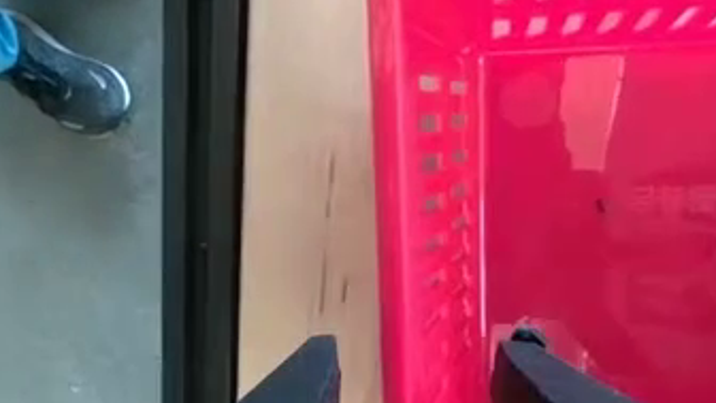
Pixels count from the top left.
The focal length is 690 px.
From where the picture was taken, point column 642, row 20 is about 0.135 meters away.
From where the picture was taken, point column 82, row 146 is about 1.030 meters away.
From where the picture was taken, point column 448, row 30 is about 0.129 meters away.
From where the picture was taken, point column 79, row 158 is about 1.033 meters away.
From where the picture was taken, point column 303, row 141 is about 0.172 meters away.
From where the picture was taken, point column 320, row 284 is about 0.175 meters away.
